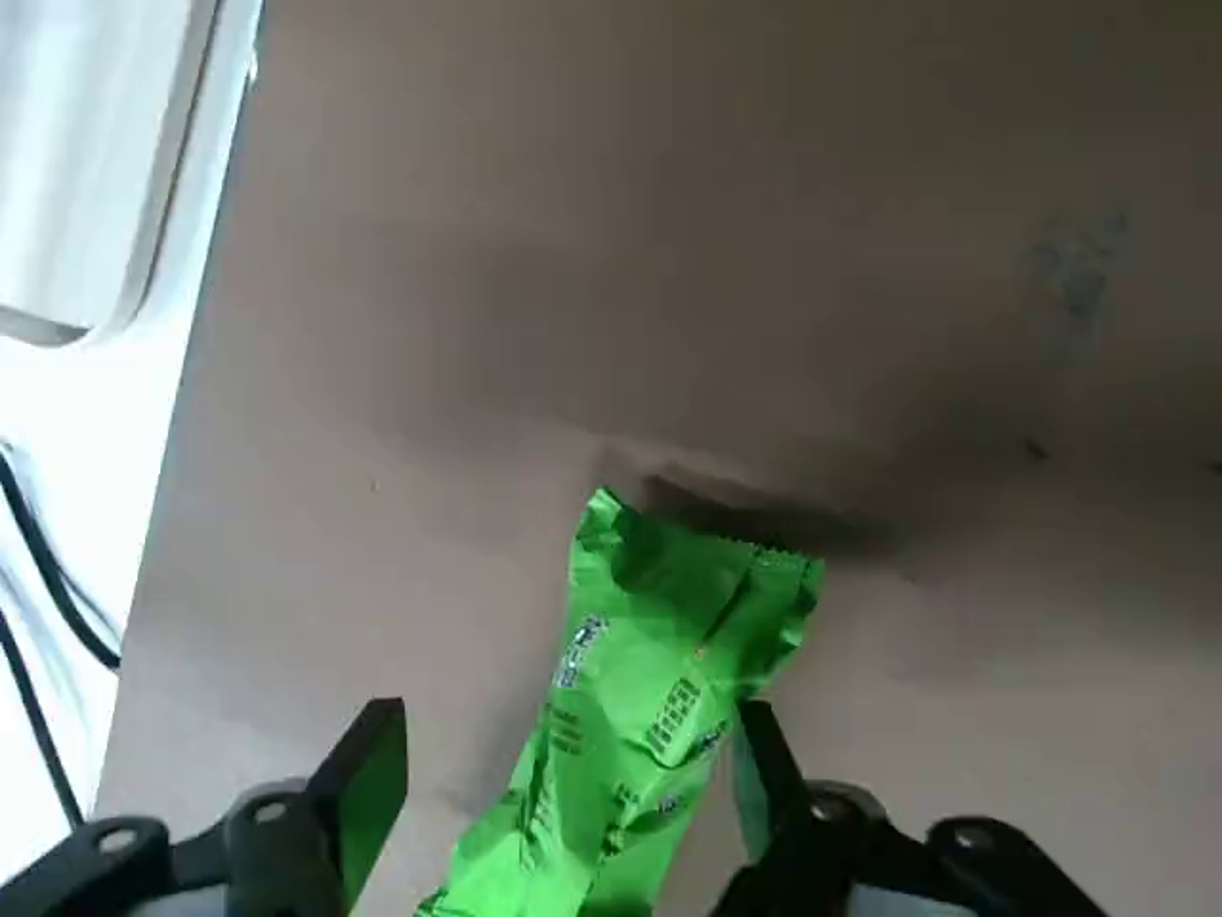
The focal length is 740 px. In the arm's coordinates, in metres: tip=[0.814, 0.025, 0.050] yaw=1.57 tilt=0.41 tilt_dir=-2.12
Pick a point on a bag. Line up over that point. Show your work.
Bag: at (659, 703)
Where the gripper would land: (576, 718)
Gap right in the image ≈ 0.017 m
Gap up in the image ≈ 0.003 m
Image right, in the arm's axes = (cos(yaw), sin(yaw)) = (cos(1.57), sin(1.57)) = (0.001, 1.000)
Image up, in the arm's axes = (-sin(yaw), cos(yaw)) = (-1.000, 0.001)
Move = gap right × image right + gap up × image up = 0.017 × (0.001, 1.000) + 0.003 × (-1.000, 0.001) = (-0.003, 0.017) m
New position = tip + move = (0.814, 0.025) + (-0.003, 0.017) = (0.811, 0.042) m
Length of the move = √((-0.003)² + 0.017²) = 0.017 m
Already lined up (within 0.02 m)? 0.017 < 0.02, so yes
